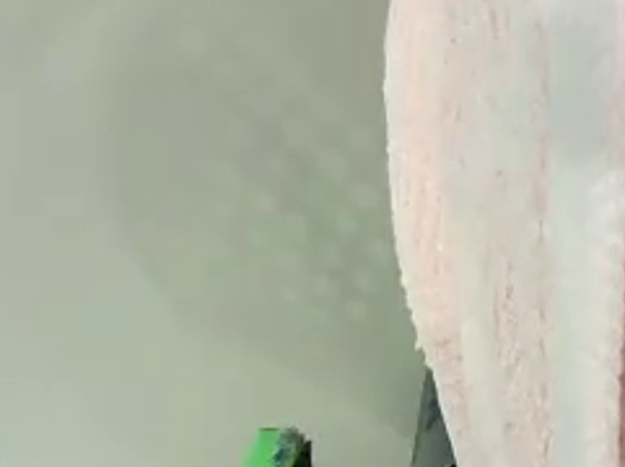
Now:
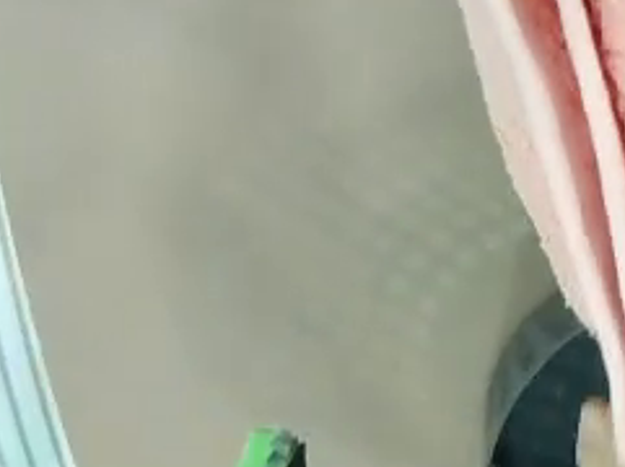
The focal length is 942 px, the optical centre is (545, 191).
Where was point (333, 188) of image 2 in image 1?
[313, 57]
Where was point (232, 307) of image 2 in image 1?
[165, 168]
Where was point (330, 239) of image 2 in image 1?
[296, 117]
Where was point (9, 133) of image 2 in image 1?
out of view
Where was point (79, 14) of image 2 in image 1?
out of view
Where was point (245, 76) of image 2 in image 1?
out of view
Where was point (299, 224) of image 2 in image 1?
[263, 91]
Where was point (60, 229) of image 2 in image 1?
out of view
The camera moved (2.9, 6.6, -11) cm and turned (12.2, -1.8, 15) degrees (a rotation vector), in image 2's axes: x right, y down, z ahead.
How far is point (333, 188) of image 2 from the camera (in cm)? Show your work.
In image 1: (313, 57)
Lens distortion: too large to triangulate
Depth ≈ 59.9 cm
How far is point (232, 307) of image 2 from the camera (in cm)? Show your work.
In image 1: (165, 168)
Lens distortion: too large to triangulate
Depth ≈ 59.4 cm
